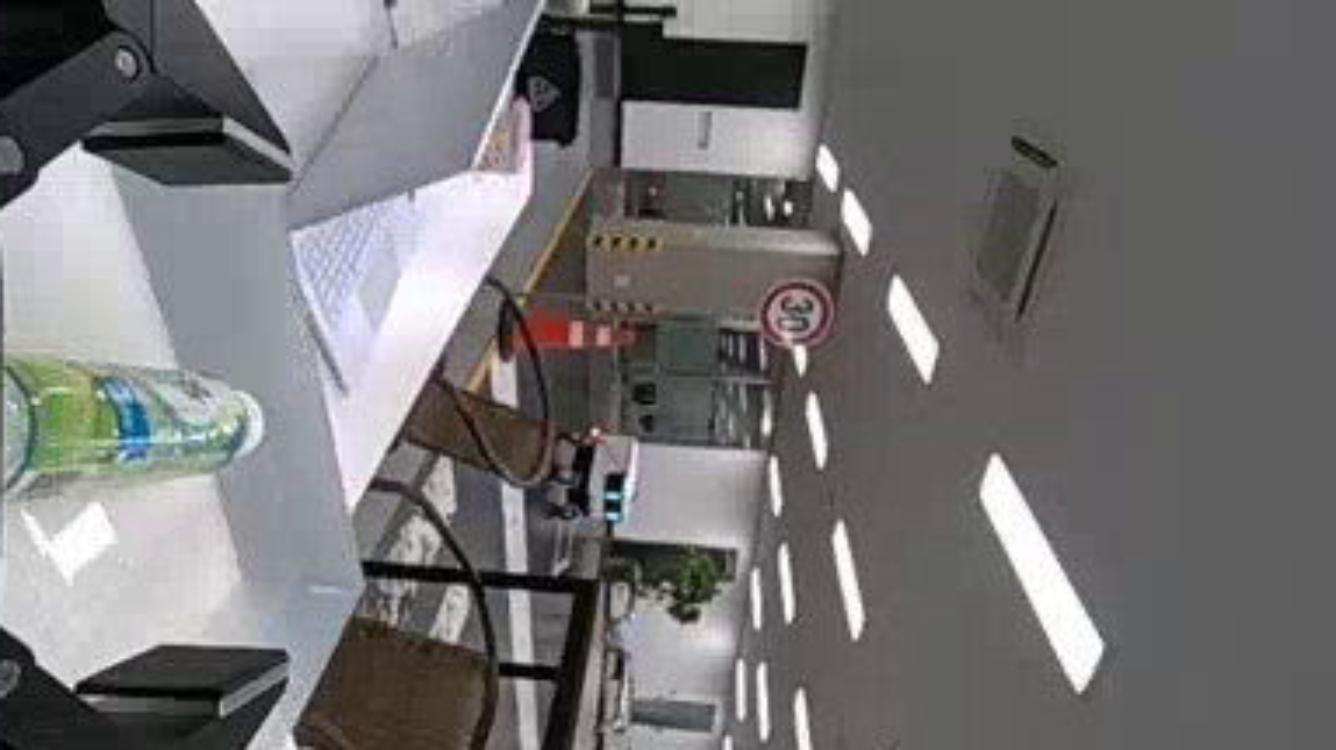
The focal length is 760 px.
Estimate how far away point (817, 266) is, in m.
7.082
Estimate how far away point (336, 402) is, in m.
0.883
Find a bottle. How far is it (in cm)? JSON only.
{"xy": [109, 427], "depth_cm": 30.3}
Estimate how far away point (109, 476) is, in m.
0.316
